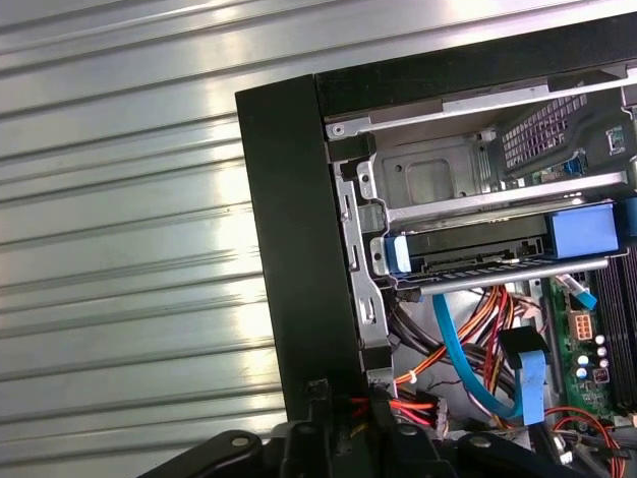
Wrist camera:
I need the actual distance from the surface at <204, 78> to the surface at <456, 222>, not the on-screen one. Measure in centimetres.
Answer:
Looks like 27.9 centimetres.
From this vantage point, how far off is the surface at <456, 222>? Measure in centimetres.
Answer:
19.2 centimetres or so.
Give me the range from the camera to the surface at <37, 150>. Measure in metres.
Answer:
About 0.379 metres.
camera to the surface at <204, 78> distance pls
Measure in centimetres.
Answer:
Looks like 36.5 centimetres.
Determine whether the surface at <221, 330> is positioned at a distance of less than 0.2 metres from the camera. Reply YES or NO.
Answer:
NO
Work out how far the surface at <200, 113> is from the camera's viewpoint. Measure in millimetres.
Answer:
366 millimetres or so.
